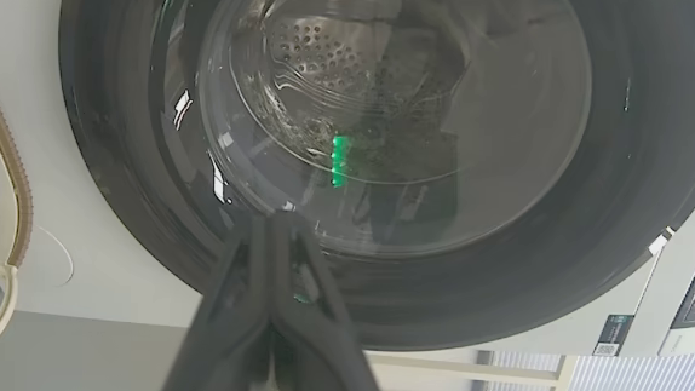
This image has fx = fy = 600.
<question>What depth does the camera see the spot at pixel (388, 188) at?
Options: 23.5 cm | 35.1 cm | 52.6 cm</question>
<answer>52.6 cm</answer>
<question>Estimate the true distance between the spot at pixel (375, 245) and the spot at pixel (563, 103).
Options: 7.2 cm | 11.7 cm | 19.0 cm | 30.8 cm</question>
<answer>19.0 cm</answer>
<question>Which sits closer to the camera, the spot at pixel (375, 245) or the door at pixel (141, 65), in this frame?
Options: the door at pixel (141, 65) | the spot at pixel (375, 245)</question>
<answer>the door at pixel (141, 65)</answer>
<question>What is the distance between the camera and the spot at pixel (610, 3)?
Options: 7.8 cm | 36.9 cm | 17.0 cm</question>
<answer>36.9 cm</answer>
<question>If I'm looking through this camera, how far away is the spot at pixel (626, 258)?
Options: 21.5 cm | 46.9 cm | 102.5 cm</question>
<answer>46.9 cm</answer>
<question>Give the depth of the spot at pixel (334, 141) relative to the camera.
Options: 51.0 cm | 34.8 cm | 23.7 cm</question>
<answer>51.0 cm</answer>
